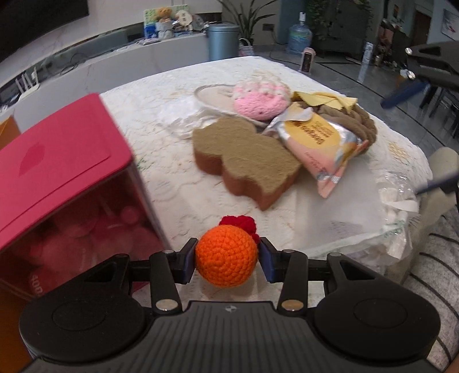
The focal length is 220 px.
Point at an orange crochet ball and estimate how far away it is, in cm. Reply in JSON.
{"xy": [226, 259], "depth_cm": 11.8}
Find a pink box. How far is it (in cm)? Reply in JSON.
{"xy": [61, 169], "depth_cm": 8.0}
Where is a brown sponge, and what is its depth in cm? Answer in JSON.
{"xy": [246, 155], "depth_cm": 21.7}
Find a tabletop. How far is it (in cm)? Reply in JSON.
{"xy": [178, 183], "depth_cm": 23.2}
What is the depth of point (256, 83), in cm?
28.7
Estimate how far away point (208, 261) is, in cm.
11.9
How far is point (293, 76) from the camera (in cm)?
46.4
